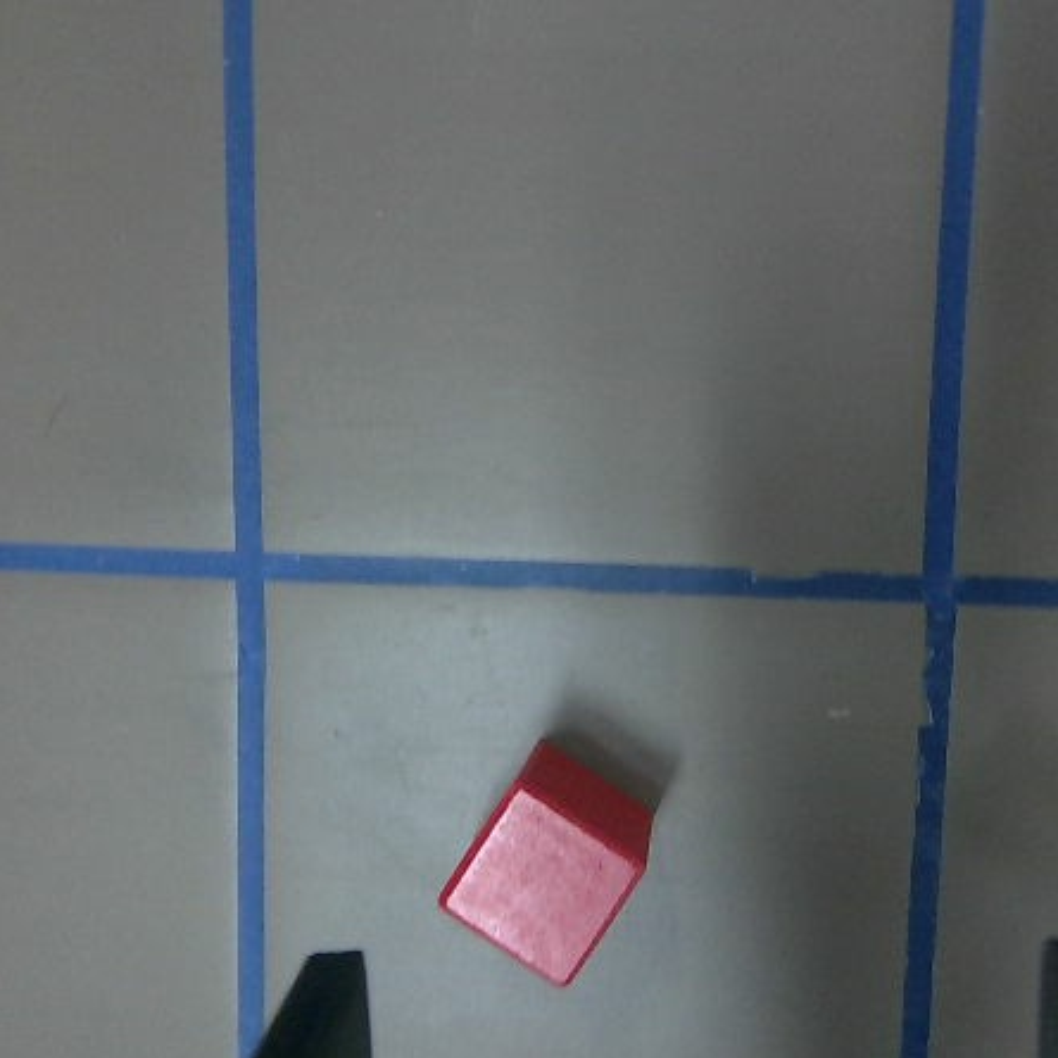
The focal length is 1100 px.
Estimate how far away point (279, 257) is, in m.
0.38
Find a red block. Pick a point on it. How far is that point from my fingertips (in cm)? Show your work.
Where the fingertips would meet: pixel (695, 970), depth ≈ 16.0 cm
Red block: pixel (552, 866), depth ≈ 33.8 cm
Ahead = object depth - fingertip depth = 33.8 - 16.0 = 17.8 cm
Right of the fingertips ≈ -3.0 cm
Down from the fingertips ≈ 3.2 cm
Distance = √(ahead² + right² + down²) = √(17.8² + (-3.0)² + 3.2²) = 18.3 cm
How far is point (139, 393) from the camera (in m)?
0.38
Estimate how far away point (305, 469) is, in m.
0.38
